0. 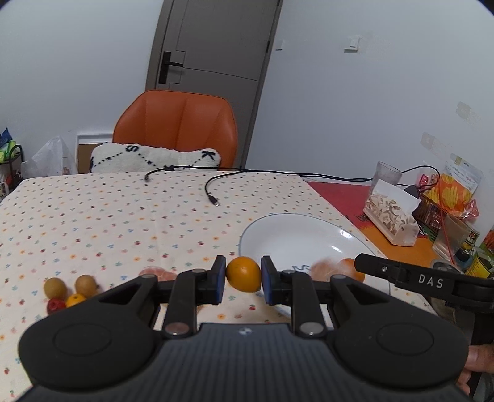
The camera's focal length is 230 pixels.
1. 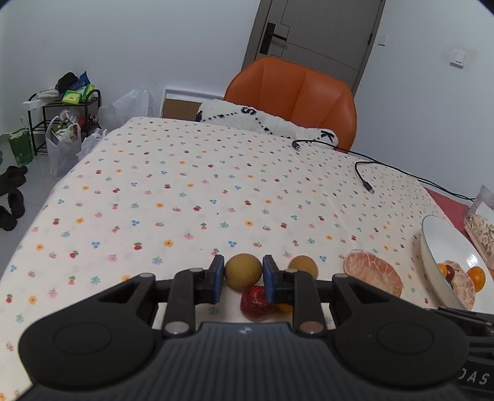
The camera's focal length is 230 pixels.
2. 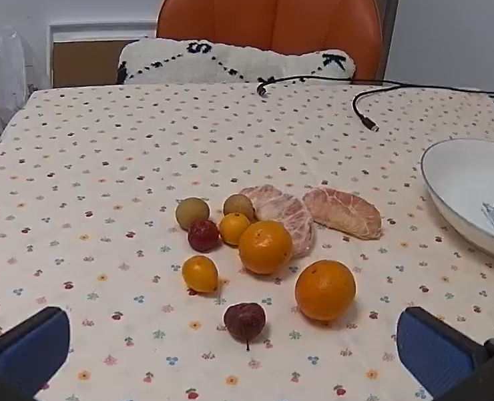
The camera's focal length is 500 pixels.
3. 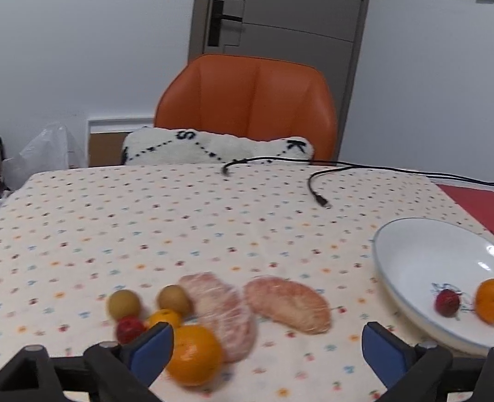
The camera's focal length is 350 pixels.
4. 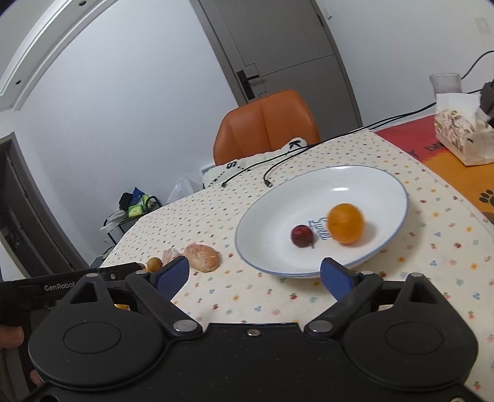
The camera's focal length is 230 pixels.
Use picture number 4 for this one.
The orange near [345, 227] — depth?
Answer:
The depth is 0.214 metres.
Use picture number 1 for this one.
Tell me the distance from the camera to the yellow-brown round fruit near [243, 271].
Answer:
The camera is 0.148 metres from the yellow-brown round fruit near [243, 271].
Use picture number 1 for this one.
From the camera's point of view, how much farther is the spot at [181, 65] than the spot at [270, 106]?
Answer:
It's 0.507 metres deeper.
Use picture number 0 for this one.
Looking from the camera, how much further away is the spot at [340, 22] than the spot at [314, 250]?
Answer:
That's about 0.552 metres.
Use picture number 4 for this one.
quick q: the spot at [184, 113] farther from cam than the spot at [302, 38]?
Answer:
Yes.
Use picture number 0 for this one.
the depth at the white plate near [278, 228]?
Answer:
Maybe 0.330 metres.
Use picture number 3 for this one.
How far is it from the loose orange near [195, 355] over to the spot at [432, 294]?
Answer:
~0.236 metres
